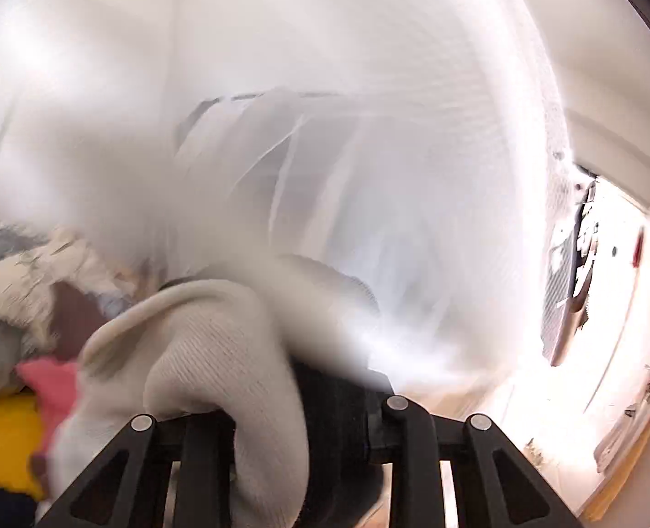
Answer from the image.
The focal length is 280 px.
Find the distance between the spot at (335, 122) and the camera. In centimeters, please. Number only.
63.5
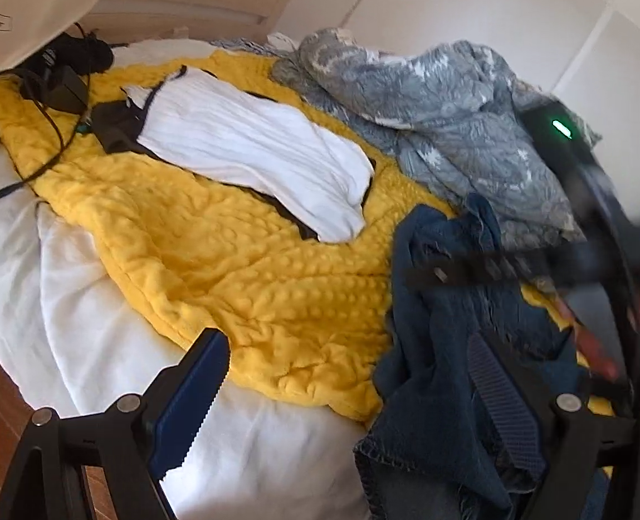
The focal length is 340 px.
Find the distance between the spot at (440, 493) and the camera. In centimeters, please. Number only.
17.0
